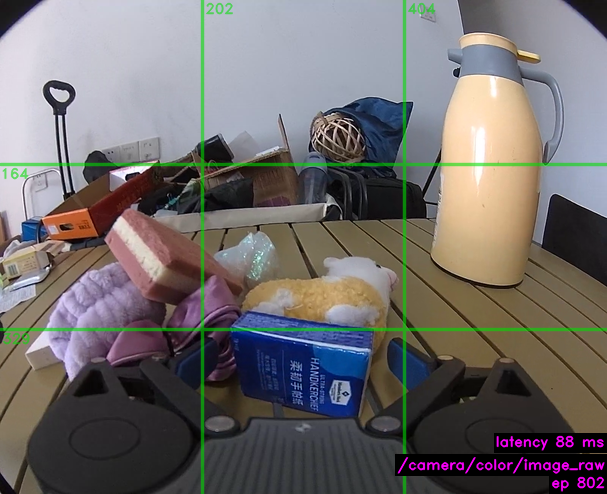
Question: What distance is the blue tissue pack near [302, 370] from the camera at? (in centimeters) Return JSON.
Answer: {"value_cm": 13.3}

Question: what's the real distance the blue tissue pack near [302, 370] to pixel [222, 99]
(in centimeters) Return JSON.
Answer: {"value_cm": 105.3}

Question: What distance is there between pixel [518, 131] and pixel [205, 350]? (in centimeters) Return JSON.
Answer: {"value_cm": 34.6}

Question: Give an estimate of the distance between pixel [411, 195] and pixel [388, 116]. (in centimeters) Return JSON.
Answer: {"value_cm": 32.8}

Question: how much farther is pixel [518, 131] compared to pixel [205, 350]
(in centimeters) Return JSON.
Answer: {"value_cm": 9.3}

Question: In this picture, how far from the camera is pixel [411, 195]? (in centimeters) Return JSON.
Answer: {"value_cm": 76.6}

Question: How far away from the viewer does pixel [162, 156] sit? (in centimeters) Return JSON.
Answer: {"value_cm": 91.2}

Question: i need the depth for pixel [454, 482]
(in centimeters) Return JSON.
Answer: {"value_cm": 3.5}

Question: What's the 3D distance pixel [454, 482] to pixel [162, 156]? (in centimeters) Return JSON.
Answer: {"value_cm": 115.4}

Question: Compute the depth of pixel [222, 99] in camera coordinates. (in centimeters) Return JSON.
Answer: {"value_cm": 86.5}

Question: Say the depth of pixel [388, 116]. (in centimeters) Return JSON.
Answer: {"value_cm": 84.1}

